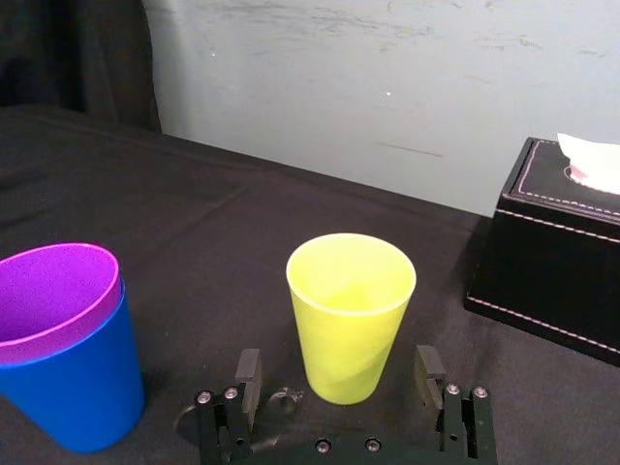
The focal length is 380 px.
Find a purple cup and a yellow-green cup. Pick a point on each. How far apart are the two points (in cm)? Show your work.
Purple cup: pixel (53, 292), depth: about 19.1 cm
Yellow-green cup: pixel (349, 325), depth: about 16.7 cm
Difference across the image: about 14.7 cm
Depth difference = 19.1 - 16.7 = 2.4 cm
Total distance = sqrt(difference across the image^2 + depth difference^2) = sqrt(14.7^2 + 2.4^2) = 14.9 cm
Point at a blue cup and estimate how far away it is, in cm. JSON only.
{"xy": [73, 397], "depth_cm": 16.1}
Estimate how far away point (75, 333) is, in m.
0.145
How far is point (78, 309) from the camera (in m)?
0.202
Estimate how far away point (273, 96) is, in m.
0.766
